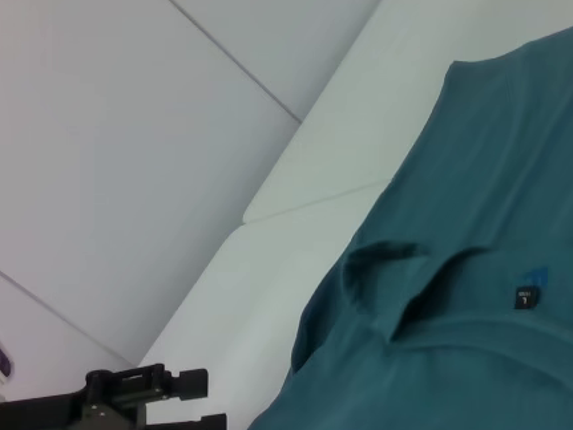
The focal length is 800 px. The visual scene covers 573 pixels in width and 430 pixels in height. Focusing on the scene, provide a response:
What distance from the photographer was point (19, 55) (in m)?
0.957

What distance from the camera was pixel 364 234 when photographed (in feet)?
2.191

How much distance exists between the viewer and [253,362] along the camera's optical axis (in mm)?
704

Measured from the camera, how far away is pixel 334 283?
0.651 metres

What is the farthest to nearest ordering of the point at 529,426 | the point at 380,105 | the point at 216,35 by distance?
the point at 216,35
the point at 380,105
the point at 529,426

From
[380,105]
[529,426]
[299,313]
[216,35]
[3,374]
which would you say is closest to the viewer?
[529,426]

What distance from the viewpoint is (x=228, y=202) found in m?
1.057

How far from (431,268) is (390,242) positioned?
70mm

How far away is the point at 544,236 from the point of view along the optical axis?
462 mm

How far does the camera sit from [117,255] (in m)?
0.989

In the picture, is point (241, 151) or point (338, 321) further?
point (241, 151)

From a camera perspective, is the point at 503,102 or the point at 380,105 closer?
the point at 503,102

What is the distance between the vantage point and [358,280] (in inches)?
24.01

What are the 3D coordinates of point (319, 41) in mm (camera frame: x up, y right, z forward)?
(245, 47, 1136)

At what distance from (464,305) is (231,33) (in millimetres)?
682

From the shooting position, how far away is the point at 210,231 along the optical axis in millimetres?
1042

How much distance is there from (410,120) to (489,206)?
0.275 meters

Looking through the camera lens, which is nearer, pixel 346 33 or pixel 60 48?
pixel 60 48

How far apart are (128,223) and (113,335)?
135 millimetres

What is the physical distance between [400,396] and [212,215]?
23.61 inches

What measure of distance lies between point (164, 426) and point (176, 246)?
45.6 centimetres

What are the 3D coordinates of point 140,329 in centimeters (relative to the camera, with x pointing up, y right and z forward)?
(-13.9, -17.6, 99.4)

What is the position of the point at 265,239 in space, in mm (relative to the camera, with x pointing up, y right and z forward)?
(-27, -24, 897)
